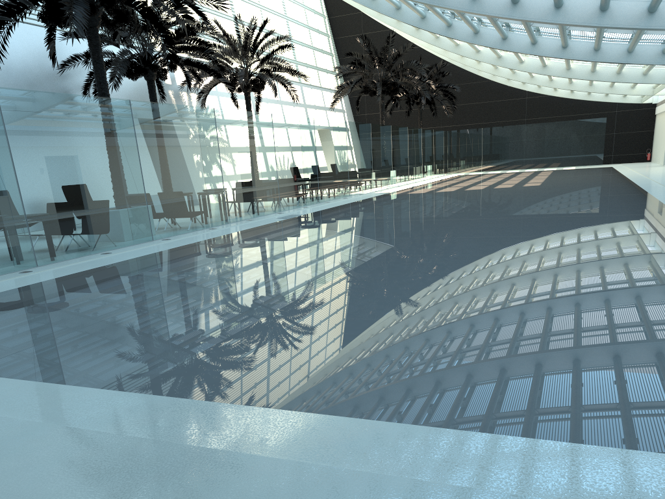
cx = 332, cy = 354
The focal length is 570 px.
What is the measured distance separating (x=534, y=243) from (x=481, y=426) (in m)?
6.20

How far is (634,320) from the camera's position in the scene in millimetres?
4441

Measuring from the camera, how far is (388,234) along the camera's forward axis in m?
10.4

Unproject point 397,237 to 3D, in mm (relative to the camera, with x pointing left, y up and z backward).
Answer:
(-1135, 2062, -9944)

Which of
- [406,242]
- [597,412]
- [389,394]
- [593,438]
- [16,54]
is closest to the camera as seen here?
[593,438]

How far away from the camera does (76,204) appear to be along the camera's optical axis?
9.73 metres

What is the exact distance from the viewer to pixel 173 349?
4519 mm

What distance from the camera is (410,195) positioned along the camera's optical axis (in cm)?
2043

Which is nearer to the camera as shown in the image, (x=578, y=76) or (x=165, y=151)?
(x=165, y=151)

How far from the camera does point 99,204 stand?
33.4ft

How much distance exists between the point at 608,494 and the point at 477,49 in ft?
84.7

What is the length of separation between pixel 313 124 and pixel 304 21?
20853 mm

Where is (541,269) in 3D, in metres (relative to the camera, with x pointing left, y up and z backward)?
(-2.42, 0.99, -6.54)

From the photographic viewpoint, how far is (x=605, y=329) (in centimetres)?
429

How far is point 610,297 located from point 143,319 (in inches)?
173

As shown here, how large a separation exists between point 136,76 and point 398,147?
13055 millimetres

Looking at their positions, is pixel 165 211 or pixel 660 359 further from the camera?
pixel 165 211

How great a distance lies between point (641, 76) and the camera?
22.4 metres

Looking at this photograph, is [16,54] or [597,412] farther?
[16,54]

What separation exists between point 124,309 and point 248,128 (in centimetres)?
1011

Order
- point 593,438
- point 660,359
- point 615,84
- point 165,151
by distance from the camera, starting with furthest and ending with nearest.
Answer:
1. point 615,84
2. point 165,151
3. point 660,359
4. point 593,438

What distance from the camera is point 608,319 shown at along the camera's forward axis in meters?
4.52

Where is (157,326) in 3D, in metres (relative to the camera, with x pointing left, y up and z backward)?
(1.62, 0.26, -5.24)
